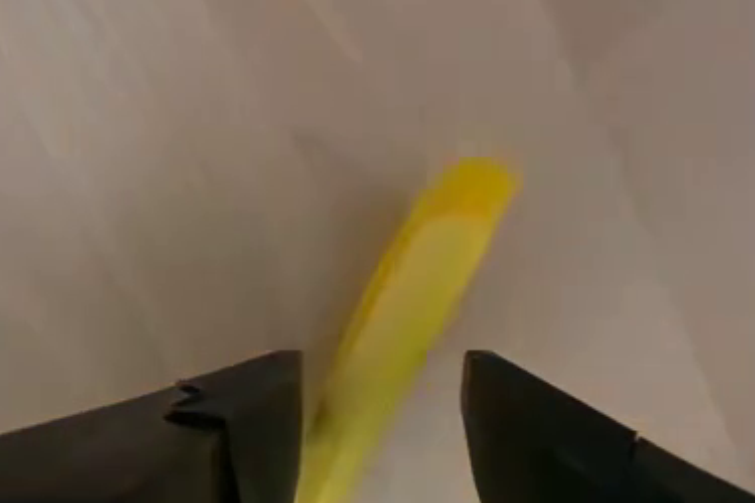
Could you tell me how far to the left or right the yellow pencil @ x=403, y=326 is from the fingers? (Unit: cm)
right 0.6
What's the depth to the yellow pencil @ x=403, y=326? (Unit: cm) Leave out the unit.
10.8
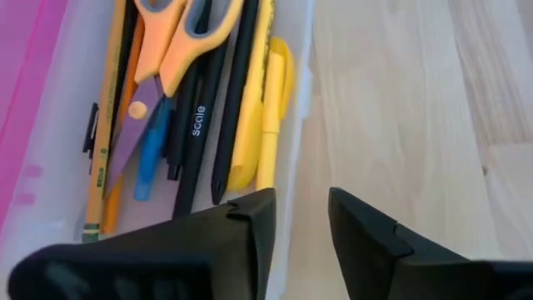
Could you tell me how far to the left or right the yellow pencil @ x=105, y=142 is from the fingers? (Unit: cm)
left 10.1
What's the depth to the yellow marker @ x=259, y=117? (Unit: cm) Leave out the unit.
15.6
